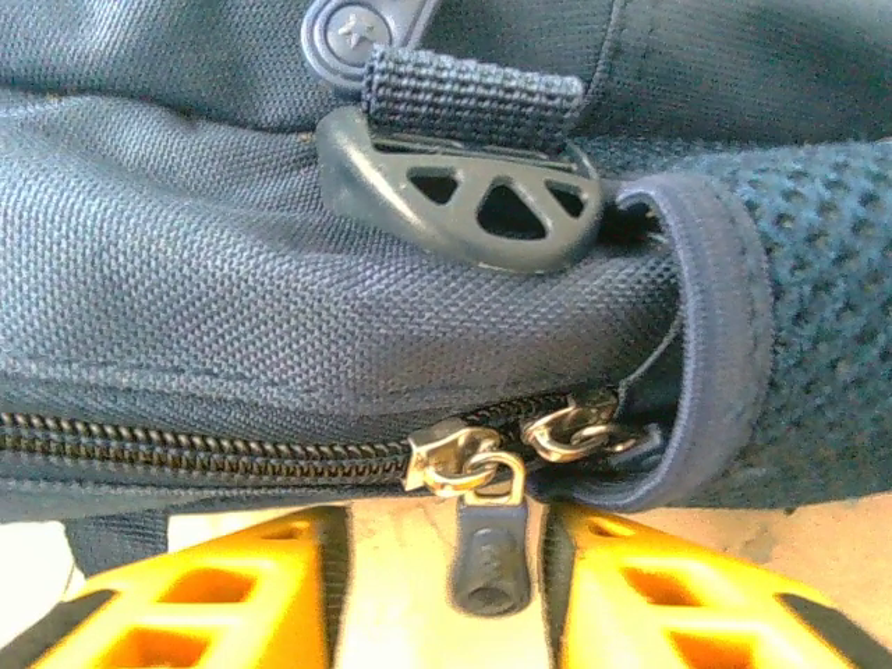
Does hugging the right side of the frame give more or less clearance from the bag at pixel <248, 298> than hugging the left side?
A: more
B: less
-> A: more
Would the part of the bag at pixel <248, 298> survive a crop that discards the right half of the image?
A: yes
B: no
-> A: yes
